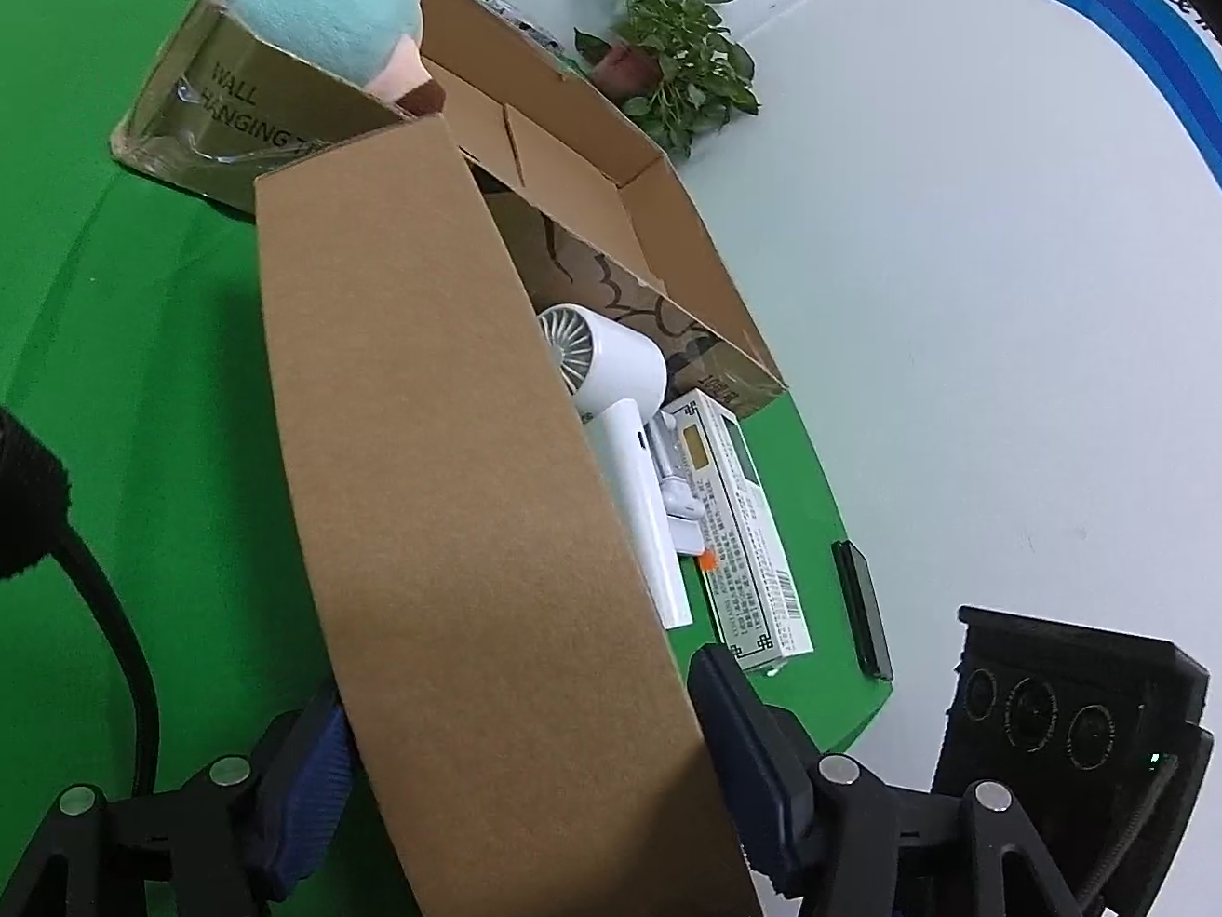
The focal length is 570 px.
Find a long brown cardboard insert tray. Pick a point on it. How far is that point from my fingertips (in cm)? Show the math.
Where the fingertips would meet: at (531, 651), depth ≈ 13.1 cm
Long brown cardboard insert tray: at (530, 743), depth ≈ 9.5 cm
Ahead = object depth - fingertip depth = 9.5 - 13.1 = -3.6 cm
Right of the fingertips ≈ 0.0 cm
Down from the fingertips ≈ 0.8 cm
Distance = √(ahead² + right² + down²) = √((-3.6)² + 0.0² + 0.8²) = 3.7 cm
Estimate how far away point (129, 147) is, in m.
0.16
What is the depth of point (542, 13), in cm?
93.6
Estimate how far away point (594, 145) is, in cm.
52.8
